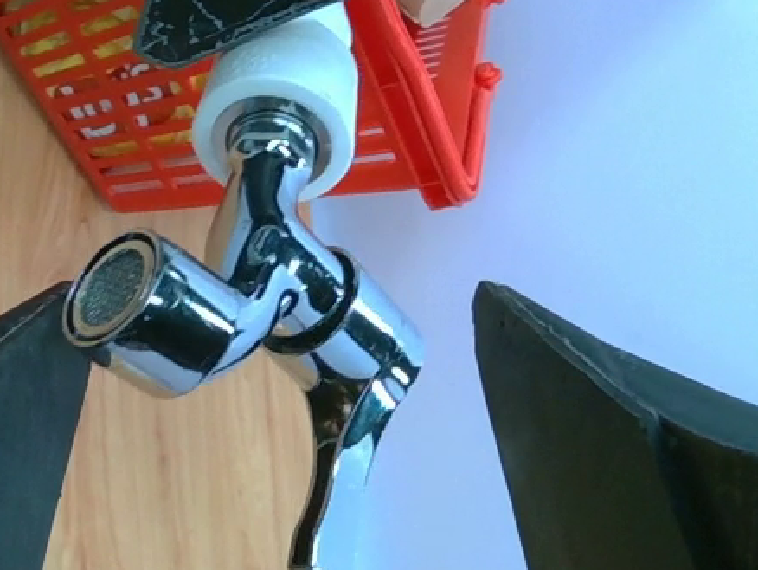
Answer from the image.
In a straight line, is the silver faucet located at x=170, y=316 more than 24 mm from where the gripper's fingertips are?
Answer: yep
Taking the silver faucet located at x=170, y=316 as the fixed target, in which direction, right or left, must the white fitting located at x=293, y=64 travel within the frame?
Answer: left
Image question: is the white fitting located at x=293, y=64 up or down from the silver faucet located at x=170, y=316?
Answer: up
